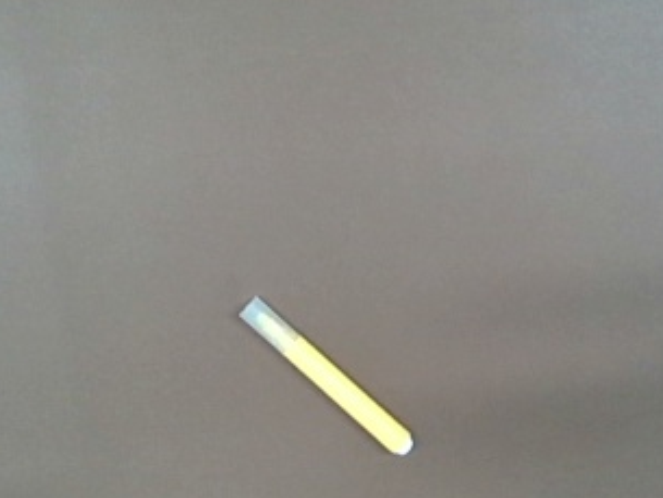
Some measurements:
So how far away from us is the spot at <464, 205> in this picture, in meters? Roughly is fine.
~0.51 m

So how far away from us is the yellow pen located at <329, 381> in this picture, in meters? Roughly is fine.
~0.51 m

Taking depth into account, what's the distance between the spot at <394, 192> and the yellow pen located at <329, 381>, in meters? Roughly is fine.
~0.12 m

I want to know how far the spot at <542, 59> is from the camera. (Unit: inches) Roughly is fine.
~20 in

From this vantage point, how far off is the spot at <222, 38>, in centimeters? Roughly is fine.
~49 cm

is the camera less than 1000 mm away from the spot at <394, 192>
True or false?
True

